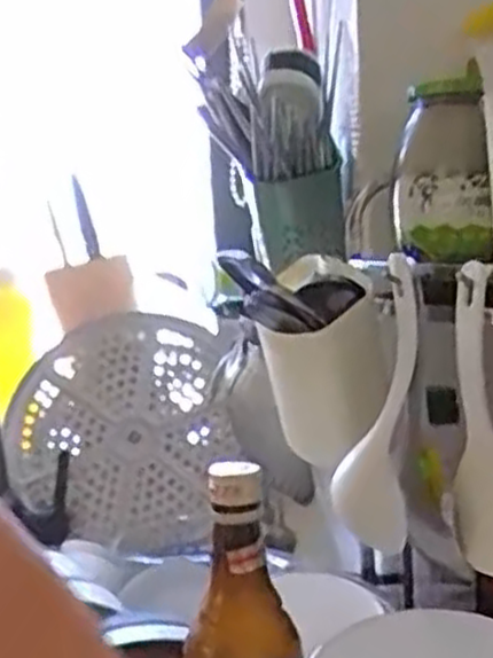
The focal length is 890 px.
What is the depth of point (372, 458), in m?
0.548
